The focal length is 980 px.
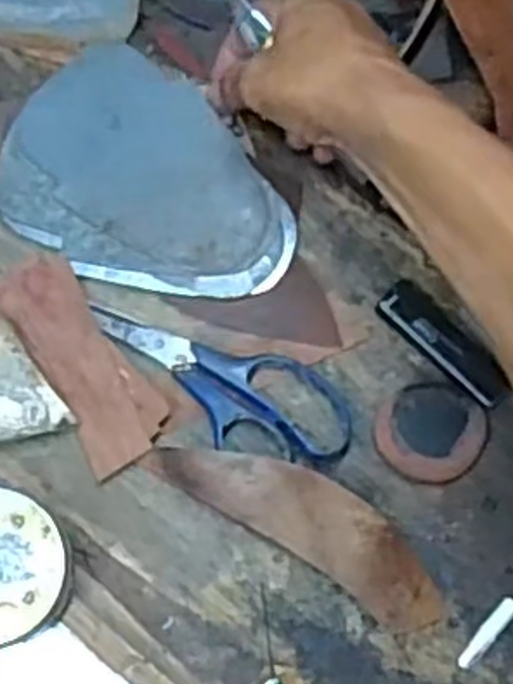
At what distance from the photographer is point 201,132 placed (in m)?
0.558

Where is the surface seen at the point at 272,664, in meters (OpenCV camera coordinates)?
(0.009, 0.162, 0.481)

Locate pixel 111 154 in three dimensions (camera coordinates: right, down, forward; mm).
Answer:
(-79, -100, 550)

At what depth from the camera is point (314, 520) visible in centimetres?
48.8

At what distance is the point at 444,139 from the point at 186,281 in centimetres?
16.3

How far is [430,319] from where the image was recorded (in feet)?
1.771

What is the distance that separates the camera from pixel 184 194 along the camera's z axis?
21.54 inches

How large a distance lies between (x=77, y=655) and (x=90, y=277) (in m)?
0.203

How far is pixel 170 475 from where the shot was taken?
1.649 ft

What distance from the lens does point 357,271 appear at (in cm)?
55.3

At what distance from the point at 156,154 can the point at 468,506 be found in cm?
25.0

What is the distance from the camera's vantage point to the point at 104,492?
50.5 cm

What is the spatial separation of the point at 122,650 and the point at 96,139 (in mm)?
275

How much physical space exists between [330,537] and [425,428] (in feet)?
0.259

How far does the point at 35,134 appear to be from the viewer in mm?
553

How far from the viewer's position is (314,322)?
0.543 metres

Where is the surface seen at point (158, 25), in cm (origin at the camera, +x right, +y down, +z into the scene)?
(-6.0, -18.4, 61.4)

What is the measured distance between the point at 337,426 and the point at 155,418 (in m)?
0.095
